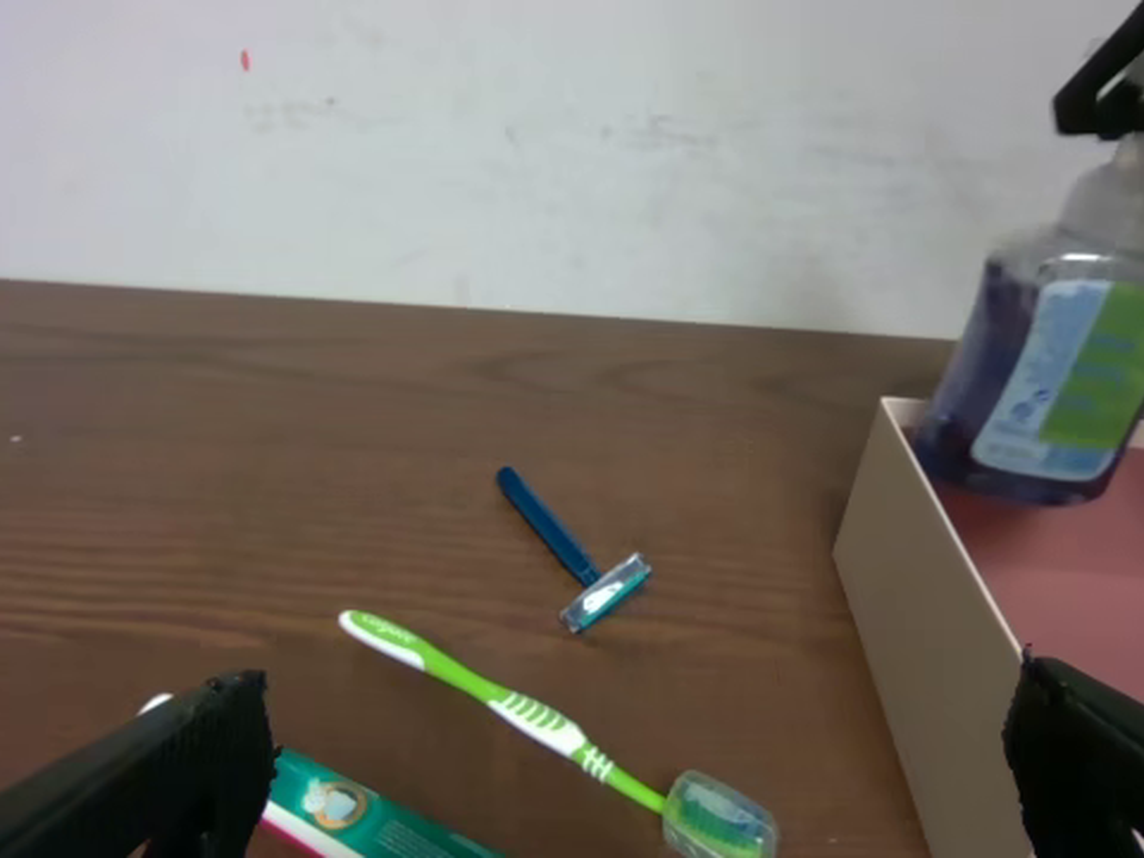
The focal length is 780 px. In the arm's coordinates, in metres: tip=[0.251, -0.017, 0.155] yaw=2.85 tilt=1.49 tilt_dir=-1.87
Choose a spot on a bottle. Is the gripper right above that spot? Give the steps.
Bottle: at (1092, 301)
Spot straight below the gripper: below the picture
Offset right in the picture ≈ 0.160 m
Offset up in the picture ≈ 0.184 m
Picture right, in the arm's axes = (cos(yaw), sin(yaw)) = (cos(2.85), sin(2.85)) = (-0.958, 0.287)
Picture up, in the arm's axes = (-sin(yaw), cos(yaw)) = (-0.287, -0.958)
Move = offset right · picture right + offset up · picture up = 0.160 · (-0.958, 0.287) + 0.184 · (-0.287, -0.958) = (-0.206, -0.130) m
New position = tip + move = (0.251, -0.017) + (-0.206, -0.130) = (0.045, -0.147) m
Distance to move = √((-0.206)² + (-0.130)²) = 0.244 m
Lined up (within 0.02 m)? 0.244 ≥ 0.02, so no
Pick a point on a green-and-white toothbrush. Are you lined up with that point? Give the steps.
Green-and-white toothbrush: at (718, 823)
Spot straight below the gripper: below the picture
Offset right in the picture ≈ 0.047 m
Offset up in the picture ≈ 0.080 m
Picture right, in the arm's axes = (cos(yaw), sin(yaw)) = (cos(2.85), sin(2.85)) = (-0.958, 0.287)
Picture up, in the arm's axes = (-sin(yaw), cos(yaw)) = (-0.287, -0.958)
Move = offset right · picture right + offset up · picture up = 0.047 · (-0.958, 0.287) + 0.080 · (-0.287, -0.958) = (-0.068, -0.063) m
New position = tip + move = (0.251, -0.017) + (-0.068, -0.063) = (0.183, -0.080) m
Distance to move = √((-0.068)² + (-0.063)²) = 0.093 m
Lined up (within 0.02 m)? 0.093 ≥ 0.02, so no
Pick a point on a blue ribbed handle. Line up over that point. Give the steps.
Blue ribbed handle: at (542, 520)
Spot straight below the gripper: below the picture
Offset right in the picture ≈ -0.022 m
Offset up in the picture ≈ 0.237 m
Picture right, in the arm's axes = (cos(yaw), sin(yaw)) = (cos(2.85), sin(2.85)) = (-0.958, 0.287)
Picture up, in the arm's axes = (-sin(yaw), cos(yaw)) = (-0.287, -0.958)
Move = offset right · picture right + offset up · picture up = -0.022 · (-0.958, 0.287) + 0.237 · (-0.287, -0.958) = (-0.047, -0.233) m
New position = tip + move = (0.251, -0.017) + (-0.047, -0.233) = (0.204, -0.250) m
Distance to move = √((-0.047)² + (-0.233)²) = 0.238 m
Lined up before the move (within 0.02 m)? 0.238 ≥ 0.02, so no
